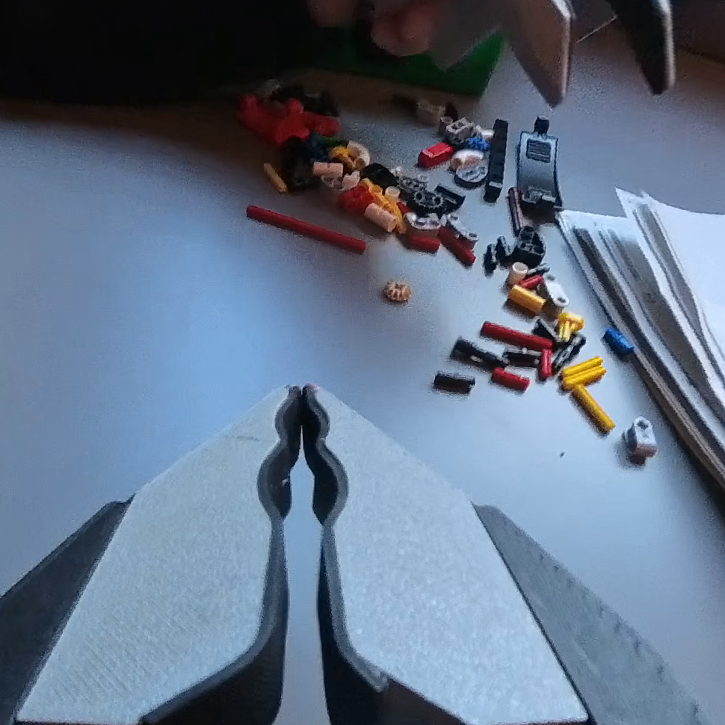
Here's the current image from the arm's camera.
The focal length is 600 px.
The spot at pixel 541,704 and the spot at pixel 602,448 differ in depth, and the closer of them is the spot at pixel 541,704.
The spot at pixel 719,89 has a depth from the camera of 554 mm.
The range from the camera to the spot at pixel 68,380 is 220 mm.
Of the spot at pixel 28,375 and the spot at pixel 11,247, the more remote from the camera is the spot at pixel 11,247.
In the real scene, the spot at pixel 11,247 and the spot at pixel 602,448 are separated by 268 mm, point to point.
